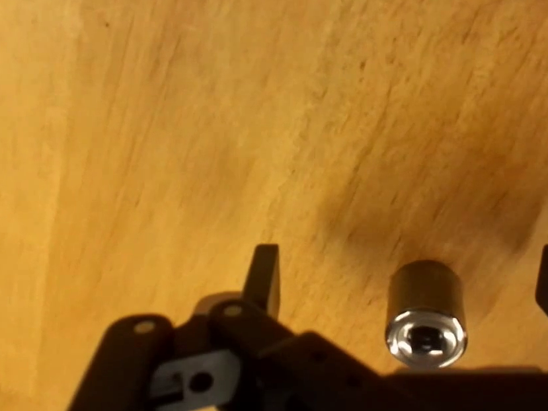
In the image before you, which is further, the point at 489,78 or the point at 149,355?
the point at 489,78

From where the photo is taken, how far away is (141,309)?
224 mm

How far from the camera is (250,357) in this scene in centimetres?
9.8

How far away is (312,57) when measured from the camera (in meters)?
0.153

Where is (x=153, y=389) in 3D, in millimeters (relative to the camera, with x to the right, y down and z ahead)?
(-23, 36, 97)

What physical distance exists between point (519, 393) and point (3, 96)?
7.64 inches

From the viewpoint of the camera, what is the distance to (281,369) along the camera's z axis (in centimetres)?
8.8

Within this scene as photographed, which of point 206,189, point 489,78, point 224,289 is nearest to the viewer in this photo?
point 489,78

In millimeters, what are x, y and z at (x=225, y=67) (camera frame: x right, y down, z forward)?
(-15, -45, 162)

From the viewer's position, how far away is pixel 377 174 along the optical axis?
0.164m

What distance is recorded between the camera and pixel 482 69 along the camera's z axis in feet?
0.459

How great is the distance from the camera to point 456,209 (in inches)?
6.39

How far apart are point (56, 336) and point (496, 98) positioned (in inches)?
8.84

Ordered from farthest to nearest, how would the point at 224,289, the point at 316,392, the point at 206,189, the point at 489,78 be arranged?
the point at 224,289, the point at 206,189, the point at 489,78, the point at 316,392

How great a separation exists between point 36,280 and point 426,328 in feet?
0.576

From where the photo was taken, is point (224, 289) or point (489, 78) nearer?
point (489, 78)

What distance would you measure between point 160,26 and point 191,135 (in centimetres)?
3.7

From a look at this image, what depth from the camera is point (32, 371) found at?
266mm

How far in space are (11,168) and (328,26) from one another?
0.459 feet

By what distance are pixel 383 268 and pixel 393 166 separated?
4.2cm

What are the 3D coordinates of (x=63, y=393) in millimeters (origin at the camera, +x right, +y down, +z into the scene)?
(-110, 99, 269)

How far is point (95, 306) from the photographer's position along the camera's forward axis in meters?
0.231

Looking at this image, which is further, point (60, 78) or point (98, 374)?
point (60, 78)
